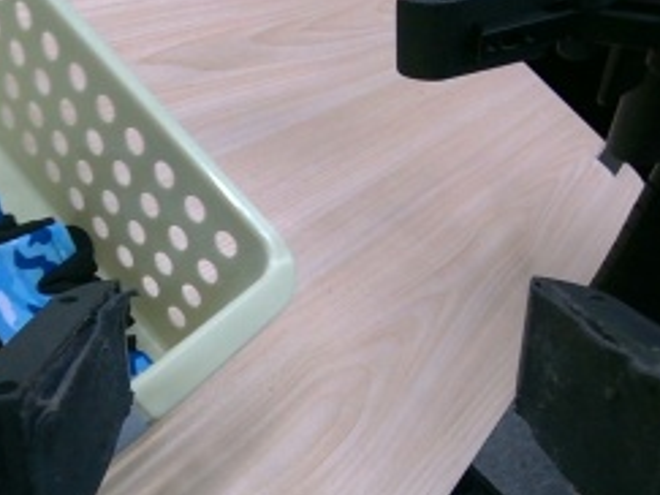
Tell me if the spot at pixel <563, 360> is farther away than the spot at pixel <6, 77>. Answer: no
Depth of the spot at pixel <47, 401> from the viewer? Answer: 6.7 centimeters
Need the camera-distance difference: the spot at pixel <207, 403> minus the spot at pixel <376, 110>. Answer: -17.3 centimeters
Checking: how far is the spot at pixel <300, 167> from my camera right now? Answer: 32.6 centimeters
